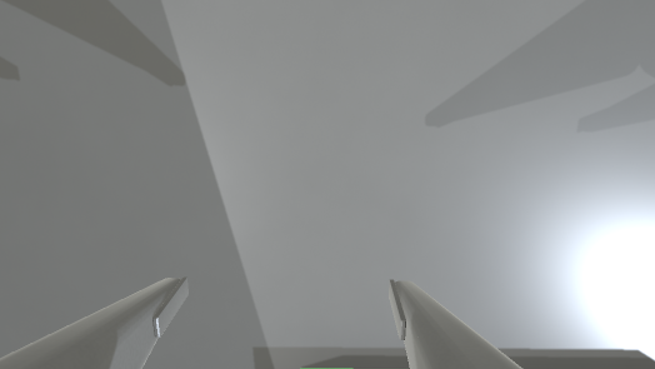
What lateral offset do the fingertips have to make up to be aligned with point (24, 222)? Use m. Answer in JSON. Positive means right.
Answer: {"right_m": -0.165}
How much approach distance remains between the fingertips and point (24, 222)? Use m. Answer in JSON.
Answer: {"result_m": 0.102}
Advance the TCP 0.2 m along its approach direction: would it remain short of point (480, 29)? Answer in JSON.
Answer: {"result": false}
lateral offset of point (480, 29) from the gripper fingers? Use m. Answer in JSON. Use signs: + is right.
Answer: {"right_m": 0.086}
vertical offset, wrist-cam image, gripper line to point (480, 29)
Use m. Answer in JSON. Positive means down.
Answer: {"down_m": -0.091}
